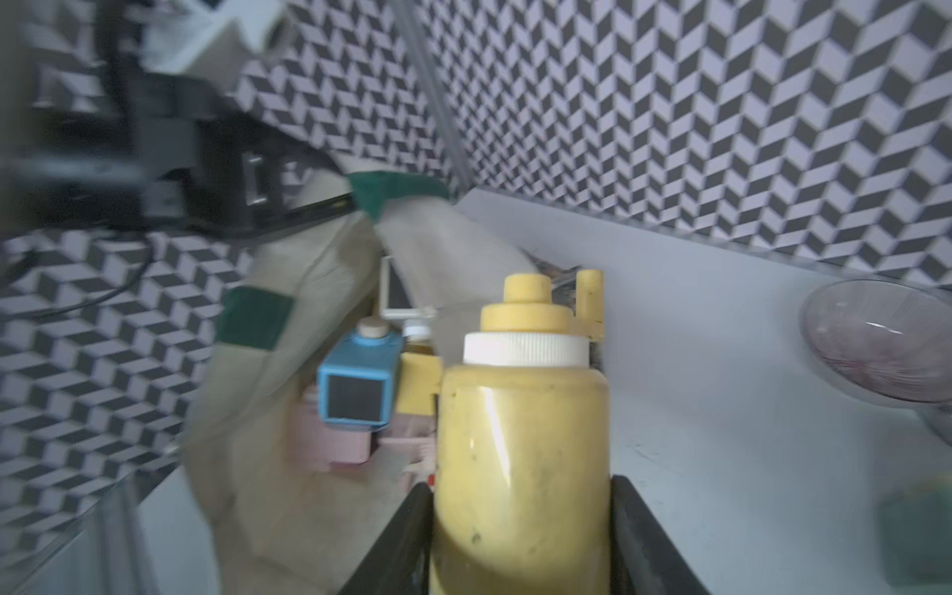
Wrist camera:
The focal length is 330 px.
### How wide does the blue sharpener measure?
62 millimeters

